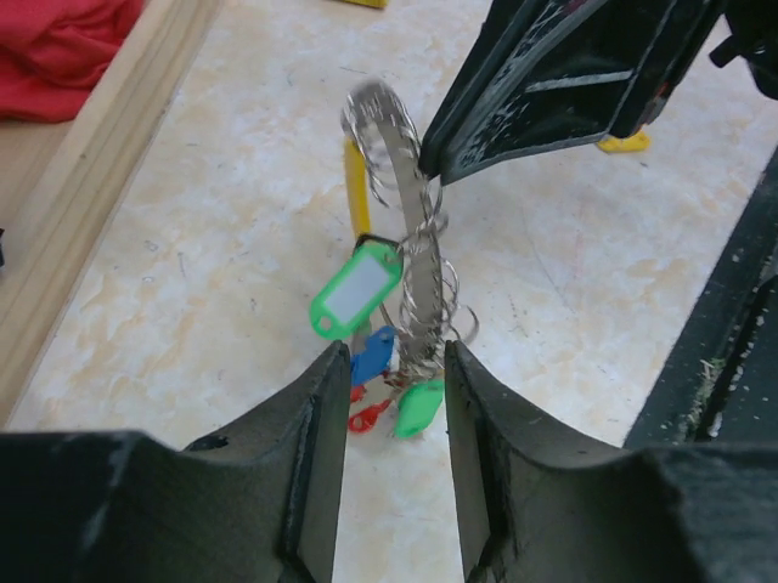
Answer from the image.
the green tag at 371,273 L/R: left
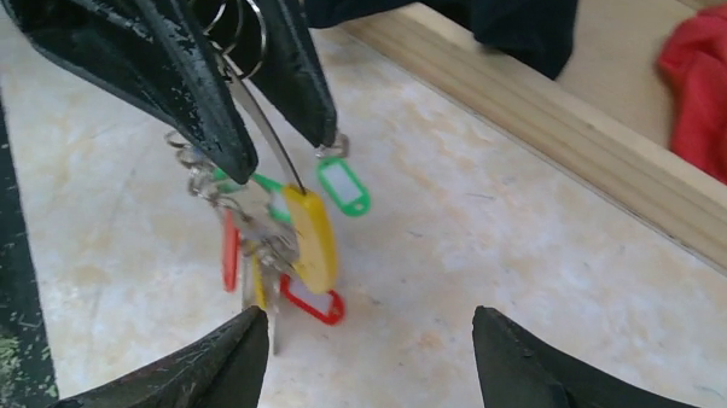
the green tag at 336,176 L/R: left
